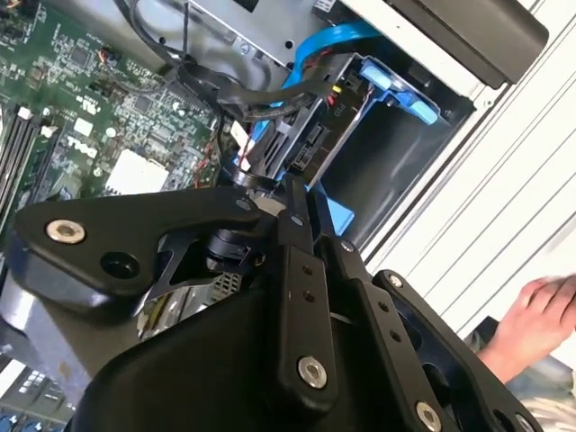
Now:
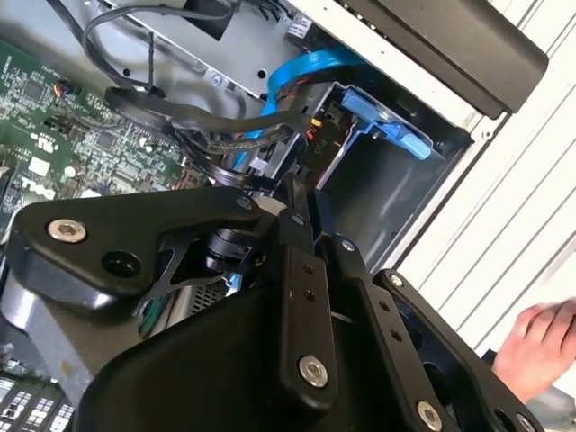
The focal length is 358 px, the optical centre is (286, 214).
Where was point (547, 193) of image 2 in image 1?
[556, 167]
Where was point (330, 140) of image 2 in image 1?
[349, 105]
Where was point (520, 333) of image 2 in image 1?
[523, 304]
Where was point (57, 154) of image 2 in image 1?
[99, 115]
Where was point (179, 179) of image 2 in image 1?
[208, 142]
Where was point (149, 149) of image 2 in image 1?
[182, 113]
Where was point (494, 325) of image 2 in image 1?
[496, 292]
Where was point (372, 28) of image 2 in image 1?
[389, 4]
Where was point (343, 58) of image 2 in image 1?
[363, 32]
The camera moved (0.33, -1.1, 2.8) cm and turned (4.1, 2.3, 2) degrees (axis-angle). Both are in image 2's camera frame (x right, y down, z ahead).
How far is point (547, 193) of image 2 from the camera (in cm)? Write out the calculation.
Match in image 1: (556, 167)
Lens distortion: small
Corrected for the turn = (556, 167) rotated by (-4.1, -2.3, -2) degrees = (531, 185)
Shift in x = 531 - 547 = -16 px
Pixels from centre = 531 - 286 = 245 px
Depth = (focal length * move right - pixels from centre * move ahead) / shift = (358 * 0.33 - 245 * 2.8) / (-16) = (118.14 - 686) / (-16) = -567.86 / (-16) = 35.5 cm
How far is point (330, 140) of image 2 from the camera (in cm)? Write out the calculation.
Match in image 1: (349, 105)
Lens distortion: small
Corrected for the turn = (349, 105) rotated by (-4.1, -2.3, -2) degrees = (330, 131)
Shift in y = 131 - 140 = -9 px, too small to triangulate
Depth: about 16.7 cm
